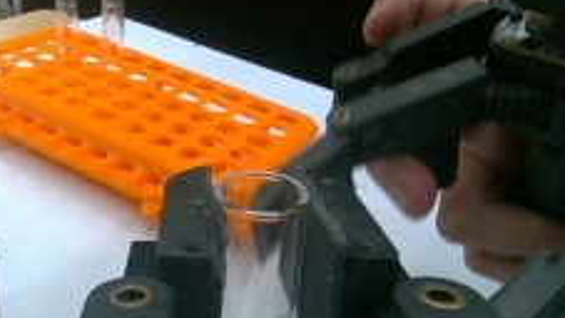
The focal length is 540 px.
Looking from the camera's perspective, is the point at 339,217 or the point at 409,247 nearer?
the point at 339,217

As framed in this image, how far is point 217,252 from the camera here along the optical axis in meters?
0.08

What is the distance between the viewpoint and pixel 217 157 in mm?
317

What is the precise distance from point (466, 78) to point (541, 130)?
28 millimetres

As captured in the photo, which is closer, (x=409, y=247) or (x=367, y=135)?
(x=367, y=135)

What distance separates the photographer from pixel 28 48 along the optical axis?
0.41 metres

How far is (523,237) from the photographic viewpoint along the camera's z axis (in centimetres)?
20.1

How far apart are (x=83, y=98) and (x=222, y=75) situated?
0.21 metres

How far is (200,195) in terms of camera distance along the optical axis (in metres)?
0.10

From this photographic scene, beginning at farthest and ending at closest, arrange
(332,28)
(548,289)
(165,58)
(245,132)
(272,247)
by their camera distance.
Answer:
(332,28), (165,58), (245,132), (548,289), (272,247)

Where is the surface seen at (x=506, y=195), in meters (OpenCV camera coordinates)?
(0.081, 0.014, 0.214)

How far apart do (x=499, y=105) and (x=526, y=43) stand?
1.8 cm

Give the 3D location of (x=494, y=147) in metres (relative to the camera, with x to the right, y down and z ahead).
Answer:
(0.075, -0.003, 0.210)

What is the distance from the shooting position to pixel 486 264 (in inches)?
8.65

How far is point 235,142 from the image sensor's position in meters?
0.34

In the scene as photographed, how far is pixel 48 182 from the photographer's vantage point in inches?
13.36

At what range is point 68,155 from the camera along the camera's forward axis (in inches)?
13.27

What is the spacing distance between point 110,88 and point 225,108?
3.17 inches

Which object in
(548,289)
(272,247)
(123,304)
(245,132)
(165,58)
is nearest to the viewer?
(123,304)

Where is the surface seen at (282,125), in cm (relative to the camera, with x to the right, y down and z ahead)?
(-0.2, -2.2, 37.0)

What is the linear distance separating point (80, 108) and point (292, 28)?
91.3cm

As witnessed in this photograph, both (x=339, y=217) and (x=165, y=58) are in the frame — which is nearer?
(x=339, y=217)

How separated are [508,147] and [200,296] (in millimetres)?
161
